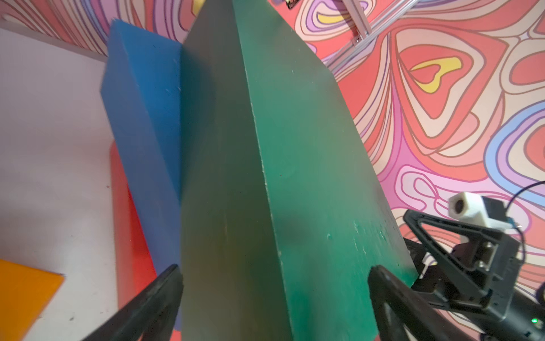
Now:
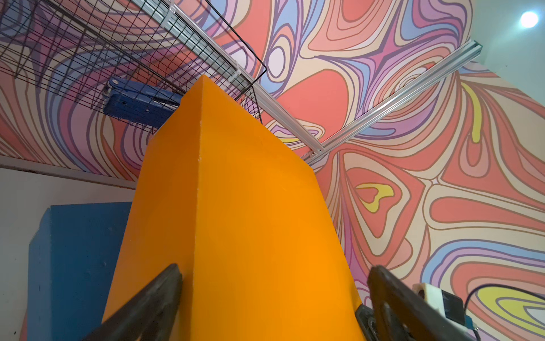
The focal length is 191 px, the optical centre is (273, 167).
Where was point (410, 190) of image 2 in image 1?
[486, 55]
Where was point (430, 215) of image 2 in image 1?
[509, 79]
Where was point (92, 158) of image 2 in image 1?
hidden
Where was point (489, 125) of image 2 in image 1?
out of view
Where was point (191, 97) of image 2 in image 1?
out of view
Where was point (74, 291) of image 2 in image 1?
[161, 102]
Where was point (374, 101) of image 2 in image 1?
out of view
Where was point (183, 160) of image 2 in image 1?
out of view
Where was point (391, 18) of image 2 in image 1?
out of view
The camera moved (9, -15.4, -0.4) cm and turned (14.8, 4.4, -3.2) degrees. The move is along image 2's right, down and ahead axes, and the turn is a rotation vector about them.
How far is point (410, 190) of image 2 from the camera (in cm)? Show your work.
Same point in image 1: (486, 55)
Lens distortion: small, but non-square pixels can throw off triangulation
Estimated depth: about 53.9 cm
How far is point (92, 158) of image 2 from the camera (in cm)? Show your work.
Same point in image 1: hidden, so can't triangulate
Estimated depth: about 48.2 cm
